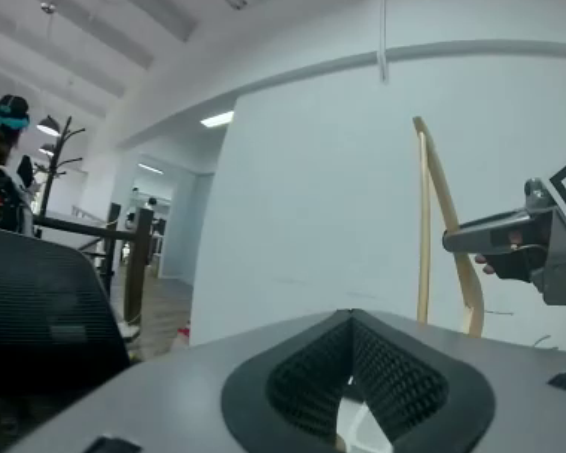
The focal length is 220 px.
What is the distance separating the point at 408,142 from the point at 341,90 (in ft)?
1.505

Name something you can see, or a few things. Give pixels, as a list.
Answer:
- hanger (425, 234)

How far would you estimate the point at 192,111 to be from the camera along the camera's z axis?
1838 mm

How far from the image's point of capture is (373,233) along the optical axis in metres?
0.780

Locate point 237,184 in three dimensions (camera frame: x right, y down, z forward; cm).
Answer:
(-25.5, -23.0, 126.3)

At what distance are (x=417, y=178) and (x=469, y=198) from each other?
0.203m

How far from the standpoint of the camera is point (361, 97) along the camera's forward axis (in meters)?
0.878

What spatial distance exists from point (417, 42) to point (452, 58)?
176 mm

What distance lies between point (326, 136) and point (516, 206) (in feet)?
2.686

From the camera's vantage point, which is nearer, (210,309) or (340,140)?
(340,140)

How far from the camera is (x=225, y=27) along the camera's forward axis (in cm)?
184.5

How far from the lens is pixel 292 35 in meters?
1.185

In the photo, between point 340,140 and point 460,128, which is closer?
point 460,128

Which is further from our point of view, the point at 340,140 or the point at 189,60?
the point at 189,60

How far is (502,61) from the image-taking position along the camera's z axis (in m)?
0.487

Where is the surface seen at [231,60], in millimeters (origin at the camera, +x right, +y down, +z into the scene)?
(-481, -1287, 1559)

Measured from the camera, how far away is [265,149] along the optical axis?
117.7 cm

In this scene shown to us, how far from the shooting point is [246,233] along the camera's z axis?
1.162 metres
